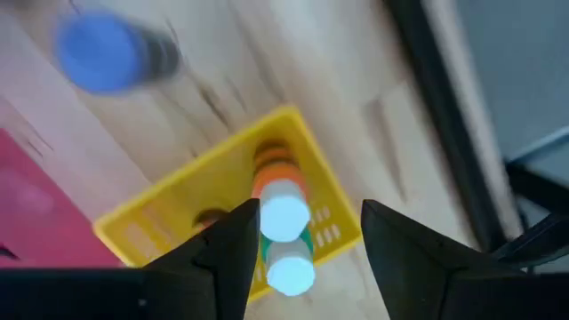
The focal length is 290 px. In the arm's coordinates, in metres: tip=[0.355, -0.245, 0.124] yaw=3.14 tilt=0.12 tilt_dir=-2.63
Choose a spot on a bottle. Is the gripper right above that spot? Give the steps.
Bottle: pixel (279, 183)
Going straight down, the gripper lands at: (287, 150)
Error right in the image ≈ -0.009 m
Error up in the image ≈ -0.006 m
Image right, in the arm's axes = (cos(yaw), sin(yaw)) = (cos(3.14), sin(3.14)) = (-1.000, 0.002)
Image up, in the arm's axes = (-sin(yaw), cos(yaw)) = (-0.002, -1.000)
Move = error right × image right + error up × image up = -0.009 × (-1.000, 0.002) + (-0.006) × (-0.002, -1.000) = (0.009, 0.006) m
Goal = tip + move = (0.355, -0.245) + (0.009, 0.006) = (0.364, -0.239) m
Length of the move = √(0.009² + 0.006²) = 0.011 m
Lined up (within 0.02 m)? 0.011 < 0.02, so yes
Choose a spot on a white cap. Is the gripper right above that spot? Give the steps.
White cap: pixel (285, 210)
Going straight down, the gripper lands at: (287, 150)
Error right in the image ≈ -0.007 m
Error up in the image ≈ -0.015 m
Image right, in the arm's axes = (cos(yaw), sin(yaw)) = (cos(3.14), sin(3.14)) = (-1.000, 0.002)
Image up, in the arm's axes = (-sin(yaw), cos(yaw)) = (-0.002, -1.000)
Move = error right × image right + error up × image up = -0.007 × (-1.000, 0.002) + (-0.015) × (-0.002, -1.000) = (0.007, 0.015) m
Goal = tip + move = (0.355, -0.245) + (0.007, 0.015) = (0.362, -0.230) m
Length of the move = √(0.007² + 0.015²) = 0.017 m
Lined up (within 0.02 m)? 0.017 < 0.02, so yes
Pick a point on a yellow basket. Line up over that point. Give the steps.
Yellow basket: pixel (148, 226)
Going straight down, the gripper lands at: (287, 150)
Error right in the image ≈ -0.104 m
Error up in the image ≈ -0.063 m
Image right, in the arm's axes = (cos(yaw), sin(yaw)) = (cos(3.14), sin(3.14)) = (-1.000, 0.002)
Image up, in the arm's axes = (-sin(yaw), cos(yaw)) = (-0.002, -1.000)
Move = error right × image right + error up × image up = -0.104 × (-1.000, 0.002) + (-0.063) × (-0.002, -1.000) = (0.104, 0.063) m
Goal = tip + move = (0.355, -0.245) + (0.104, 0.063) = (0.459, -0.182) m
Length of the move = √(0.104² + 0.063²) = 0.122 m
Lined up before moving (within 0.02 m)? 0.122 ≥ 0.02, so no
